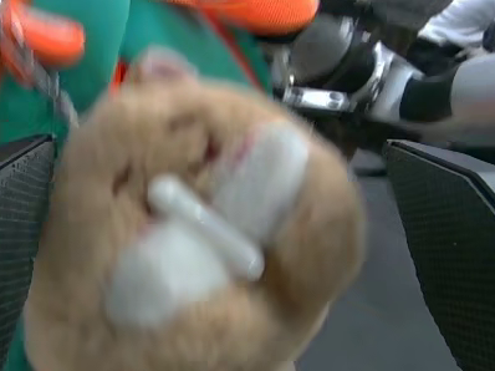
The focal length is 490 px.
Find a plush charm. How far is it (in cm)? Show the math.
Location: (203, 239)
Edge pixels: (56, 170), (304, 345)
Size in pixels = √((304 − 56)² + (345 − 170)²) = 304 px
Real size ≈ 5.7 cm
Distance from the camera = focal length × real size / size in pixels = 490 × 5.7 / 304 = 9.2 cm
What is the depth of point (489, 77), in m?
0.353
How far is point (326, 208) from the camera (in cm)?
9.7
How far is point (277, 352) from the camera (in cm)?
8.7
